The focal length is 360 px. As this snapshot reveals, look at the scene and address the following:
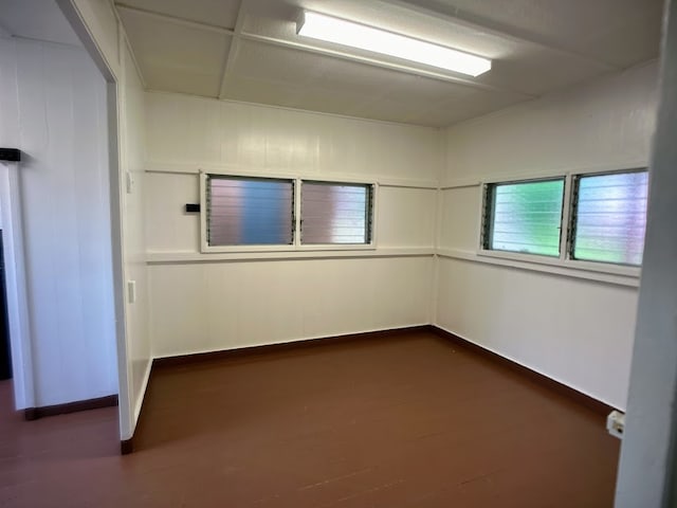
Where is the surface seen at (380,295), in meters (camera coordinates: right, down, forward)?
(0.50, 0.50, 4.36)

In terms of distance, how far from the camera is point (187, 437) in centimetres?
239

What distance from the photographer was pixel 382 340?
4340mm

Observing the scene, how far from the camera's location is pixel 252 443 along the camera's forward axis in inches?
92.4

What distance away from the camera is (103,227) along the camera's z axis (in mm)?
2605

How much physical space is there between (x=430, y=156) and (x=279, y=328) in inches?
106

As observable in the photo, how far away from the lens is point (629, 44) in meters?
2.24

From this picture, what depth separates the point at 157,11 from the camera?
201cm

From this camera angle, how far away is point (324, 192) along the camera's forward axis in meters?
4.01

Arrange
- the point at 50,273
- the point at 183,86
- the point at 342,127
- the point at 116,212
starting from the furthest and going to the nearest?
the point at 342,127
the point at 183,86
the point at 50,273
the point at 116,212

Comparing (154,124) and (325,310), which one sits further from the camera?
(325,310)

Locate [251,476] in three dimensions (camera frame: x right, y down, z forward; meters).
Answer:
(-0.49, 1.26, 2.05)

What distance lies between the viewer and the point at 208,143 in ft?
11.3

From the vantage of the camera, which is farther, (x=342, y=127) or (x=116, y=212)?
(x=342, y=127)

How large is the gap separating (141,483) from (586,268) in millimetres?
3348

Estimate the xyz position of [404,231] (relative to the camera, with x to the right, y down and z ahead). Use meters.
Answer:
(0.80, -0.28, 4.40)

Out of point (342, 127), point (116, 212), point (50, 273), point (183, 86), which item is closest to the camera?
point (116, 212)

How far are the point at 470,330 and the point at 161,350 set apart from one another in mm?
3239

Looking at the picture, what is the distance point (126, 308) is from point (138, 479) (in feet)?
3.12

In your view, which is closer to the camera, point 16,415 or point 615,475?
point 615,475

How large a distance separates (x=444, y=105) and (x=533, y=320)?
2.19 metres

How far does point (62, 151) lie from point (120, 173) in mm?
797

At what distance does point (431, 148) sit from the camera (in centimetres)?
440
